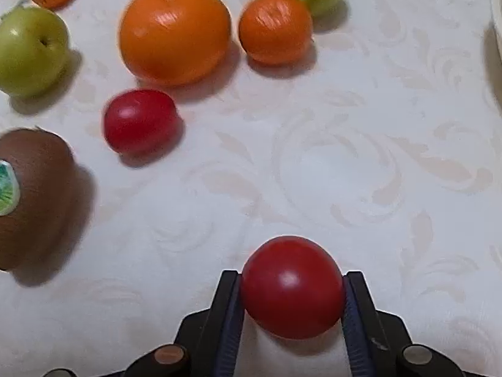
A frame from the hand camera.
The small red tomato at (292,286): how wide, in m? 0.033 meters
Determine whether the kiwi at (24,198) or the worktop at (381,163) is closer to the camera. The kiwi
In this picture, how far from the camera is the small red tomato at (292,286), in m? 0.103 meters
